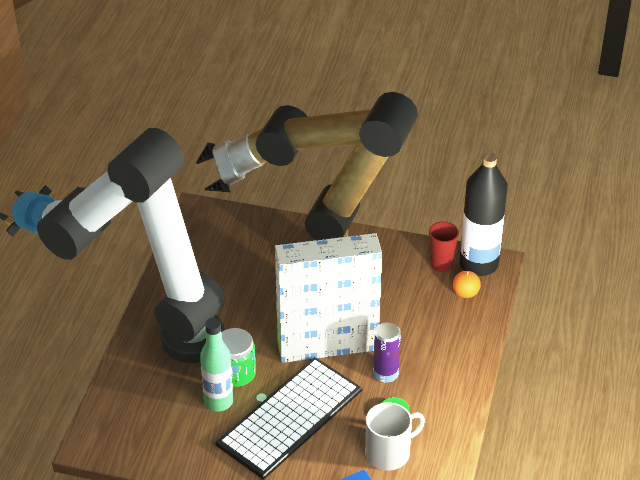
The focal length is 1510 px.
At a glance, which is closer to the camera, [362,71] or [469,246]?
[469,246]

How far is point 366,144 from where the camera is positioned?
3013 millimetres

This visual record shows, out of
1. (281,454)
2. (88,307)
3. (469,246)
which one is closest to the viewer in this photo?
(281,454)

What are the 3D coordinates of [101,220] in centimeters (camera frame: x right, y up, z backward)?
(-43.2, 3.9, -299.5)

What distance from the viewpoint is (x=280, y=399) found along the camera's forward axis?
3.09m

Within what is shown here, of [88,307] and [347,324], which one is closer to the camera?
[347,324]

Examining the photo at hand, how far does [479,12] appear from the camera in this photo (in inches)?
204.88

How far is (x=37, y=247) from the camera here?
4373 millimetres

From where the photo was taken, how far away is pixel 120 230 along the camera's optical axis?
4.42 m

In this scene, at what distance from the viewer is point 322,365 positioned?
3154 millimetres

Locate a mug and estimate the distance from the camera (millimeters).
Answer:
(389, 435), 3037 millimeters

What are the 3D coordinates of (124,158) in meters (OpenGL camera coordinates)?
(-0.371, 0.155, -2.876)

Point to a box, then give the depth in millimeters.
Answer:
(327, 296), 3065 millimeters

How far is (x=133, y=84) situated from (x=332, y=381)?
6.766 feet

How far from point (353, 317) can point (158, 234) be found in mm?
443

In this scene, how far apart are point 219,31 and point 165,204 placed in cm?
226.0

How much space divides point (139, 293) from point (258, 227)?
0.33 meters

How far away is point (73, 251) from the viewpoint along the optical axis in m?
3.01

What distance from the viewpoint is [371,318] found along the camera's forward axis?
10.280 feet
